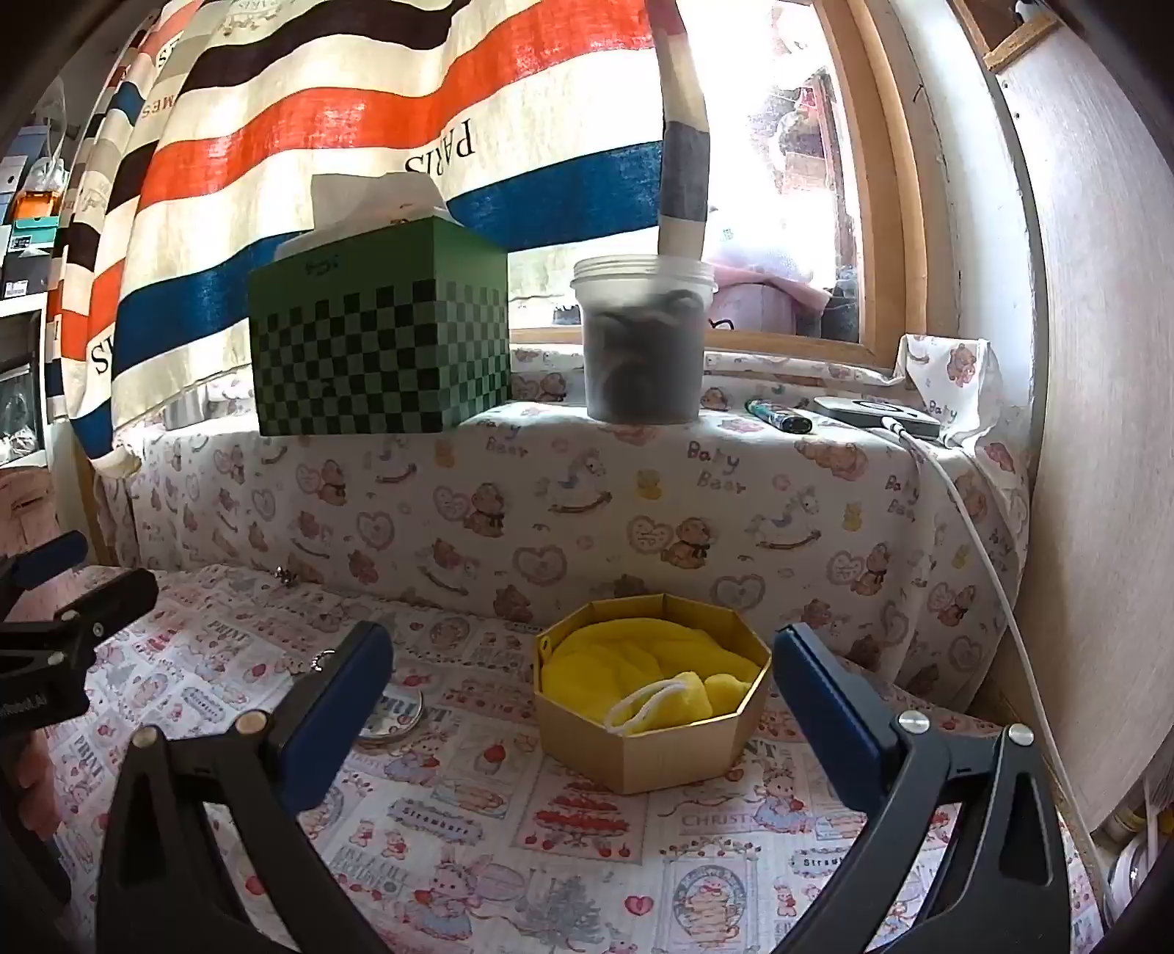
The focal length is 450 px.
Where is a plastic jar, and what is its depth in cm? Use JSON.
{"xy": [642, 306], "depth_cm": 25.1}
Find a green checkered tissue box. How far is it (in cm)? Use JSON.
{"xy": [385, 329], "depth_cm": 24.0}
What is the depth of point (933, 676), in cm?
26.4
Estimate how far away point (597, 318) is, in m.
0.265
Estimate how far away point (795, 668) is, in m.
0.090
